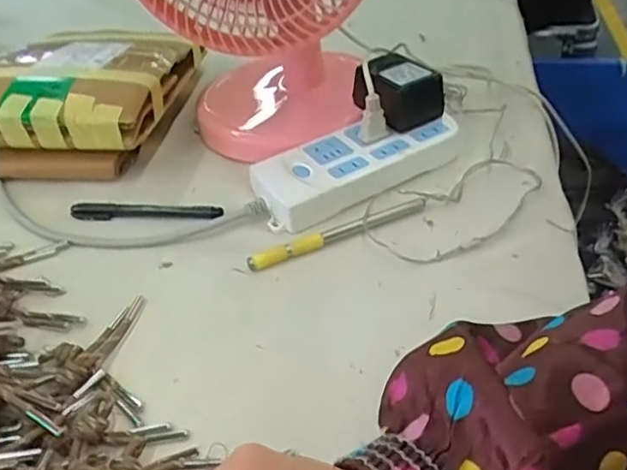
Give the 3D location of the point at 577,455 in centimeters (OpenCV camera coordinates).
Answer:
(11.2, 9.3, 25.5)

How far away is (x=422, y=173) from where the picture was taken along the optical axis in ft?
1.673

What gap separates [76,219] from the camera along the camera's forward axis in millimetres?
532

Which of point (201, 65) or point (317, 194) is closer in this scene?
point (317, 194)

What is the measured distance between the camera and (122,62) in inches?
24.00

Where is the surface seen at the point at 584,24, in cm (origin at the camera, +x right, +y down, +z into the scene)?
(63.2, -49.1, 141.0)

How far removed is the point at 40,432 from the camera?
355mm

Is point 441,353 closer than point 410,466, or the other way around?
point 410,466

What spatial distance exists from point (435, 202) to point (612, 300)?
0.198 metres

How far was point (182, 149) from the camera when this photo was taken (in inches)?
24.12

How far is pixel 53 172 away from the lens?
579 mm

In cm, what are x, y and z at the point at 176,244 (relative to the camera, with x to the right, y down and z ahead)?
(-10.9, 0.8, 49.1)

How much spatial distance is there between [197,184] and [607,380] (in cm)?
39.9

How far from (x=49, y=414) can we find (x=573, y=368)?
292 millimetres

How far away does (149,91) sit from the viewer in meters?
0.570

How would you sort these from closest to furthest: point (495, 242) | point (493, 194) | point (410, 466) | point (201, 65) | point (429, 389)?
point (410, 466)
point (429, 389)
point (495, 242)
point (493, 194)
point (201, 65)

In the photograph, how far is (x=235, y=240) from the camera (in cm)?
48.8

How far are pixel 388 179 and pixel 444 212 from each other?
53 millimetres

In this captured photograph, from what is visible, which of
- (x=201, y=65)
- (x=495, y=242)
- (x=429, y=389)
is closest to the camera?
(x=429, y=389)

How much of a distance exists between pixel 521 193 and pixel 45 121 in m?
0.411

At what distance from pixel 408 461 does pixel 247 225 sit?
0.297 m

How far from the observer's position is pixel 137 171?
58.7 cm
